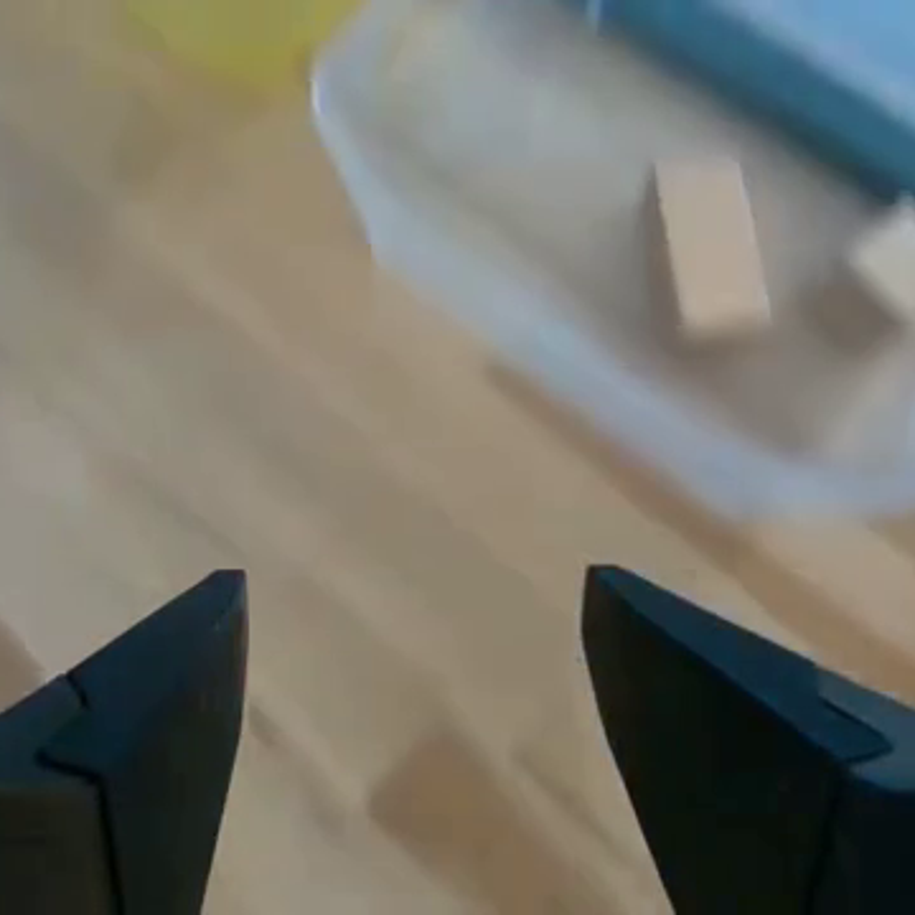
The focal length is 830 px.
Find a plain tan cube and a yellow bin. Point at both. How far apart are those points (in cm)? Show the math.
Plain tan cube: at (705, 217), depth ≈ 28.0 cm
Yellow bin: at (247, 39), depth ≈ 33.5 cm
Gap across the image ≈ 18.5 cm
Depth gap = 33.5 − 28.0 = 5.5 cm
Distance = √(gap across the image² + depth gap²) = √(18.5² + 5.5²) = 19.3 cm
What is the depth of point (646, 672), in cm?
8.6
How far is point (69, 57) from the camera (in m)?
0.342
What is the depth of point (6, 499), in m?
0.298
